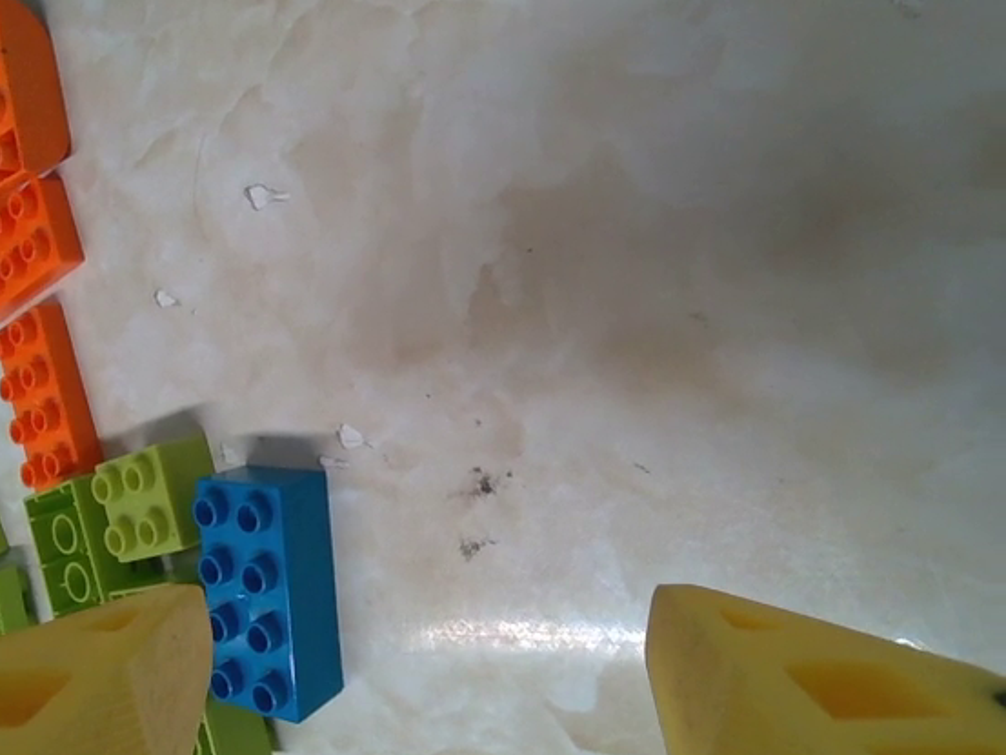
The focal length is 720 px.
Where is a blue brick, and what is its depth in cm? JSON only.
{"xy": [264, 588], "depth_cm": 18.1}
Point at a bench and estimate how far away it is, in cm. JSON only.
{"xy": [661, 179], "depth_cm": 14.5}
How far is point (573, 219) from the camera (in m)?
0.15
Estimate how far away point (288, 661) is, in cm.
18.4
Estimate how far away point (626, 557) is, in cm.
15.5
